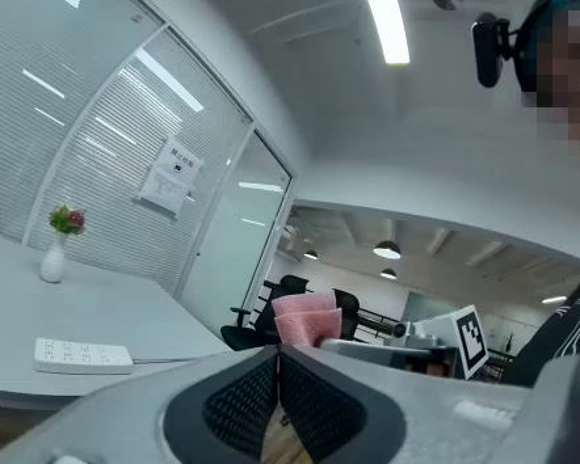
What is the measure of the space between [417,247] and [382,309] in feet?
6.904

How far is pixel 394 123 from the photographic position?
8.340 ft

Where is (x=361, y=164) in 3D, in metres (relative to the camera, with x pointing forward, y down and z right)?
(2.484, -0.898, 0.936)

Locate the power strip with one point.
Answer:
(83, 353)

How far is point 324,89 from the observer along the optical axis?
2401mm

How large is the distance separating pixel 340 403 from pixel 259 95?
2.446m

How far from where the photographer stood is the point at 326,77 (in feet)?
7.329

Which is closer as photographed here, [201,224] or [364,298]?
[201,224]

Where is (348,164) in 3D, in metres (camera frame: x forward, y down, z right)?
(2.580, -0.921, 0.786)

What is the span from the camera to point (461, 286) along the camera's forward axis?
453.7 cm

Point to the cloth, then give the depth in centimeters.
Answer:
(303, 319), 15.7 centimeters

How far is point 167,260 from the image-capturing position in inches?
53.93

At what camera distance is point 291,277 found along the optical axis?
7.120 feet

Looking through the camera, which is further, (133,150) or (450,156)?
(450,156)

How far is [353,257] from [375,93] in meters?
4.538

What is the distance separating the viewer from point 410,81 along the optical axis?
1.960m

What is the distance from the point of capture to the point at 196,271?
1662 millimetres

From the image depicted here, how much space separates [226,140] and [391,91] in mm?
2104

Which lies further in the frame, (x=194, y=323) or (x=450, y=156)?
(x=450, y=156)
